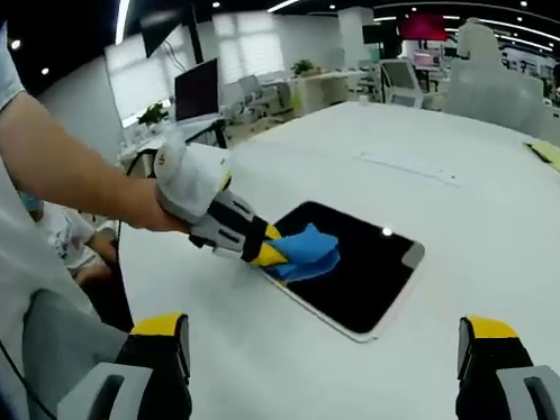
Which is nearer to us in this shot, the spot at pixel column 349, row 64 or the spot at pixel column 179, row 53? Return JSON.
Answer:
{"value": "spot at pixel column 179, row 53"}
Camera distance of the spot at pixel column 242, row 57? I need it in centimeters. A rough figure will do. Return JSON.
Answer:
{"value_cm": 414}
Compute the depth of the spot at pixel column 165, row 326 in camera coordinates. I need it in centimeters. A rough figure will do. Return JSON.
Answer:
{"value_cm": 9}
The spot at pixel column 394, row 164 vs the spot at pixel column 307, row 222: is the first one nearer the camera? Return JSON.
Answer:
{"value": false}
